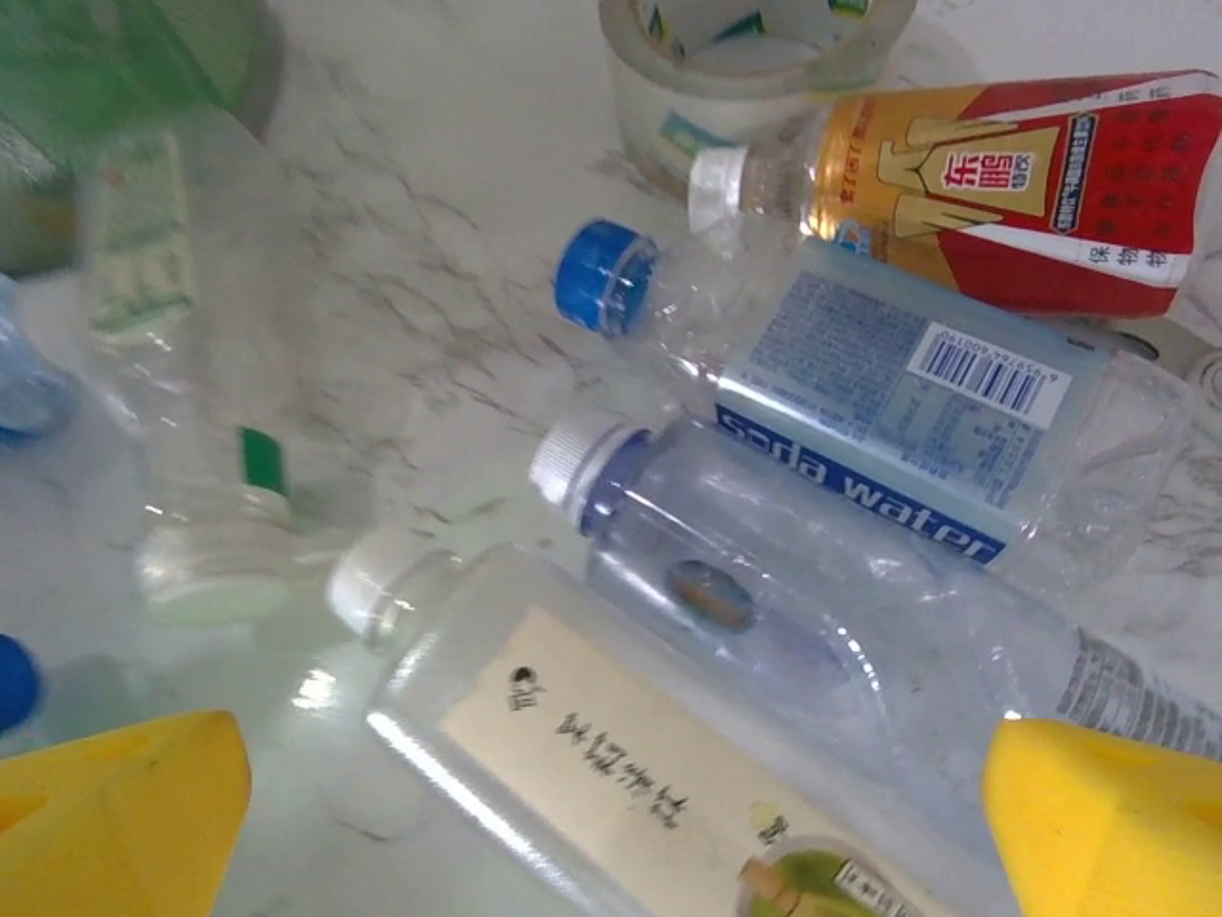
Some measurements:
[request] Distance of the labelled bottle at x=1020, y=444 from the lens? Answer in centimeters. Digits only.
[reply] 16.3
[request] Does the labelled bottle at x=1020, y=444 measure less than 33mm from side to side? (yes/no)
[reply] no
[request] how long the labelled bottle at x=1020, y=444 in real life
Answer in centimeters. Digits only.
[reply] 15.9
